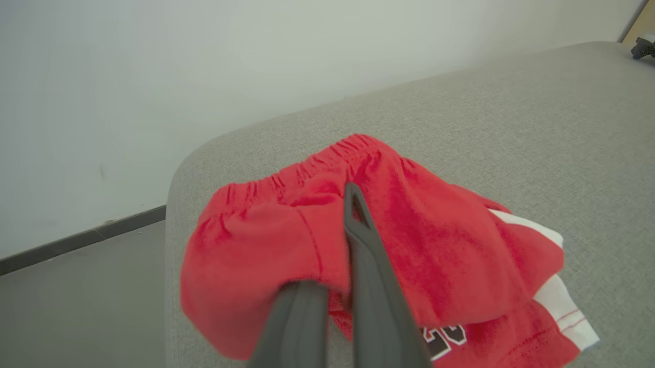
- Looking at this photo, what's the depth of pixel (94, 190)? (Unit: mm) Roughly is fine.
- 589 mm
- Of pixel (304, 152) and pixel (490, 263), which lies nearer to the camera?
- pixel (490, 263)
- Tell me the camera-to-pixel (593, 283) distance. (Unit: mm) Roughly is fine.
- 178 mm
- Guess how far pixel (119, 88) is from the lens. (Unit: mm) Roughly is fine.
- 477 mm
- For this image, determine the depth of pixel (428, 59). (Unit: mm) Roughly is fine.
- 739 mm
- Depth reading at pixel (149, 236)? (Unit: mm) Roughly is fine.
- 659 mm
